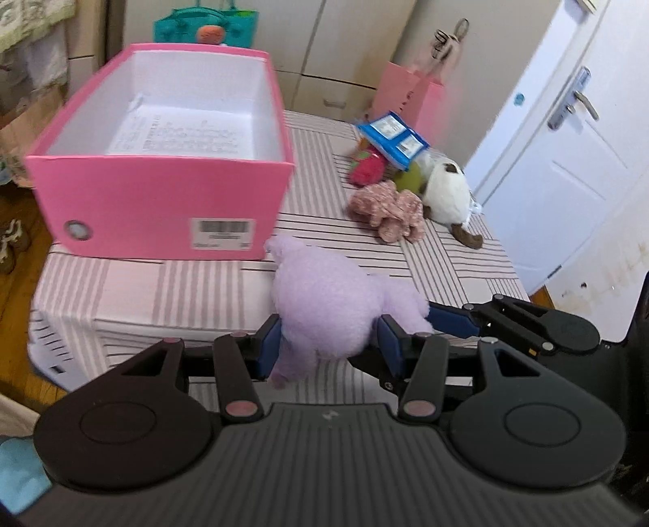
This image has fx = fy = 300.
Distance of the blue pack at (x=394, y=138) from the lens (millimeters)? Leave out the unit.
384
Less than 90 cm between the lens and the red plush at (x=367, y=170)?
Yes
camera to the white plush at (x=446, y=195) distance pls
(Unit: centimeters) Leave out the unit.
36.6
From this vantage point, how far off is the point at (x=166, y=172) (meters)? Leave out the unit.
0.171
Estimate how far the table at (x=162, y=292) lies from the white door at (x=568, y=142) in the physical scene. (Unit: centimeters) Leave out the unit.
103.6
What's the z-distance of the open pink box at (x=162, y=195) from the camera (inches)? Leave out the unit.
7.3
